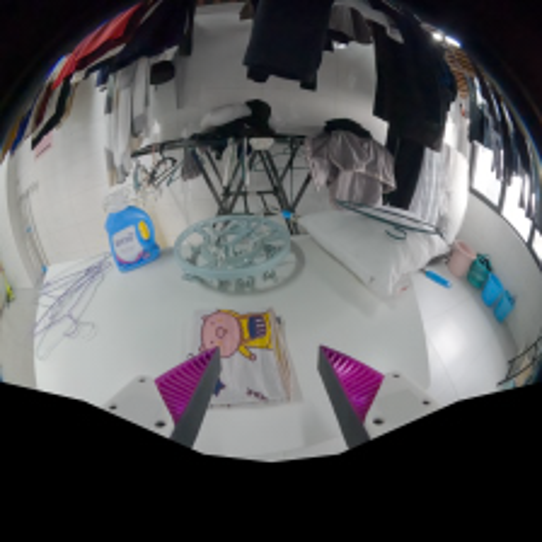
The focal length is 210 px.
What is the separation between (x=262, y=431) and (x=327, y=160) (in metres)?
1.12

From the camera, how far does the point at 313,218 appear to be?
2.033 ft

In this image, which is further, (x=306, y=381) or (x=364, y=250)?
(x=364, y=250)

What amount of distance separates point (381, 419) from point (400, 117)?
1299 mm

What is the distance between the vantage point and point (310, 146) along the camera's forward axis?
0.94 meters

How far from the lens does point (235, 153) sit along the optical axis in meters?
0.97

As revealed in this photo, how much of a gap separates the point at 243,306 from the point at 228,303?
3.4 centimetres

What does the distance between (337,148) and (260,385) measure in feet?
3.61

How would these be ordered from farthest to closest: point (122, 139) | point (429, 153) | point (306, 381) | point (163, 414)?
point (429, 153) → point (122, 139) → point (306, 381) → point (163, 414)

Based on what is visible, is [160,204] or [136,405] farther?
[160,204]

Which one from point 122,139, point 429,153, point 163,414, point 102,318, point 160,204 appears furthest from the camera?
point 160,204

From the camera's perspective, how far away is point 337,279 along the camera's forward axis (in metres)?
0.55

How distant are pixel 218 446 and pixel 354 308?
0.40 m

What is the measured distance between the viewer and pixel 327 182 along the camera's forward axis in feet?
3.51

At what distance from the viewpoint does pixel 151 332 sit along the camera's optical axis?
0.38 metres

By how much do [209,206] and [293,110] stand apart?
105.4cm

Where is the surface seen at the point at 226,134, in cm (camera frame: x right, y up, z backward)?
(-24.6, 74.1, -96.3)

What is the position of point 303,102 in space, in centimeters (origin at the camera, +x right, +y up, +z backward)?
(24.6, 127.4, -121.6)

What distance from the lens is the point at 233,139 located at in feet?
2.94

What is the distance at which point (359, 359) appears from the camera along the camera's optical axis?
35.7cm

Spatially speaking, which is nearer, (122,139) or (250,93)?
(122,139)

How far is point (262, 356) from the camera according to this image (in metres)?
0.35

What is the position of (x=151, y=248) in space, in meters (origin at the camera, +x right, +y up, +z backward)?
(-0.364, 0.067, -0.566)
